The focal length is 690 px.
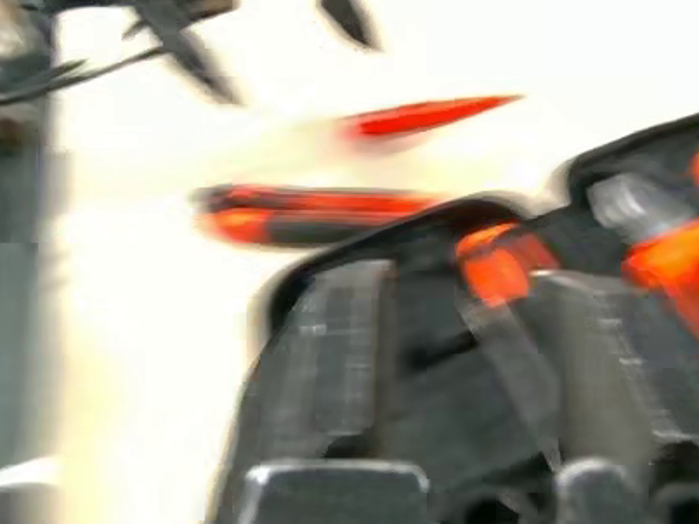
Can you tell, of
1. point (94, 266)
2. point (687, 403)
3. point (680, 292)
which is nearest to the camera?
point (687, 403)

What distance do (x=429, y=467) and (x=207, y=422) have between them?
104 millimetres

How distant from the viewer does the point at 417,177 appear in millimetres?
376

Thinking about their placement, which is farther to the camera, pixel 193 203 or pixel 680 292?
pixel 193 203

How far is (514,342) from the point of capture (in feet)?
0.854

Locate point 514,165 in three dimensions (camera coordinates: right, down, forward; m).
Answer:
(0.089, -0.052, 0.364)

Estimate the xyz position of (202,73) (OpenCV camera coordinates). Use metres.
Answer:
(-0.070, -0.091, 0.340)

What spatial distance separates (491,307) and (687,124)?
0.465 feet

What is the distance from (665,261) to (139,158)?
1.070 feet

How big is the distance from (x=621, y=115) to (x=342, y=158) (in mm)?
161

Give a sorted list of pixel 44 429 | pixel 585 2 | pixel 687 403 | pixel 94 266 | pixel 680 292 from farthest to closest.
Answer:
pixel 585 2
pixel 94 266
pixel 44 429
pixel 680 292
pixel 687 403

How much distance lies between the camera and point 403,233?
31.4 cm

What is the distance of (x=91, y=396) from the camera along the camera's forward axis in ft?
1.043

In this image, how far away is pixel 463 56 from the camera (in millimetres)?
458

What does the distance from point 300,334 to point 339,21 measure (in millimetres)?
316

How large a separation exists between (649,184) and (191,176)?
0.861ft

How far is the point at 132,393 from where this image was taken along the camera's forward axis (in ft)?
1.029

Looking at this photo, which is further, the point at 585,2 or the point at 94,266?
the point at 585,2

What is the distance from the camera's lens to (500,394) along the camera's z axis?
0.248 metres

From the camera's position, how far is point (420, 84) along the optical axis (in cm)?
44.4

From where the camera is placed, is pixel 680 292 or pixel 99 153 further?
pixel 99 153

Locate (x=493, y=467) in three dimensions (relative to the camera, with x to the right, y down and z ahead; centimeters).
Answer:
(4.8, 6.9, 22.5)

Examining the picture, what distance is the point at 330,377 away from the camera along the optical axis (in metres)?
0.075
